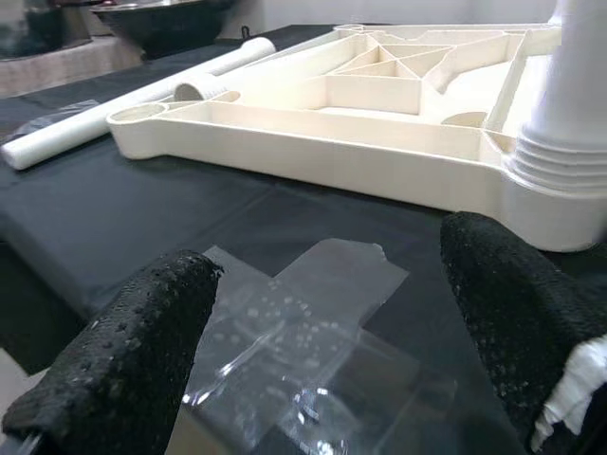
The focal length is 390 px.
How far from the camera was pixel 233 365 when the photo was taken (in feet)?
0.535

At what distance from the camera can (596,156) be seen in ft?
0.531

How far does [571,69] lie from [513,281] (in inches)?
5.27

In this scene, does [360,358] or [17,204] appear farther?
[17,204]

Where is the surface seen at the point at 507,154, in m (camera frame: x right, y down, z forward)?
(0.112, -0.036, 0.207)

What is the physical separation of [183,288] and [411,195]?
0.192m

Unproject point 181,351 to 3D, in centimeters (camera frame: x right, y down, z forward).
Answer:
(-2.4, 2.6, 7.7)

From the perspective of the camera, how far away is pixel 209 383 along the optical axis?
15.8cm

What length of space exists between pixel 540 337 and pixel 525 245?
2.2 cm

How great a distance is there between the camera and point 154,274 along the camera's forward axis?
0.079 meters

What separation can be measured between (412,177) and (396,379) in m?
0.130

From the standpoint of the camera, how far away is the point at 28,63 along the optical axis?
3.088 feet

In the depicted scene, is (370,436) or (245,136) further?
(245,136)

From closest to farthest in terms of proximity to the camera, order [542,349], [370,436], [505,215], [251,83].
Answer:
[542,349] → [370,436] → [505,215] → [251,83]

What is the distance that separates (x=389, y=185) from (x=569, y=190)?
0.102 metres

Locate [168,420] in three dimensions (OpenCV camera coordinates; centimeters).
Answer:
(-2.5, 3.7, 7.1)

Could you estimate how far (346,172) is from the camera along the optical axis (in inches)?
10.26

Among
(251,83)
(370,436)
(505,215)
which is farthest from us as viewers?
(251,83)

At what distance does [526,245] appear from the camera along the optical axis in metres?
0.077

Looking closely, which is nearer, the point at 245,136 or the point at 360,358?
the point at 360,358

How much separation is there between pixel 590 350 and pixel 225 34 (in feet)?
3.585

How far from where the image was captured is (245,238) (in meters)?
0.239

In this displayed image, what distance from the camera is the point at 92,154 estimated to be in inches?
14.98
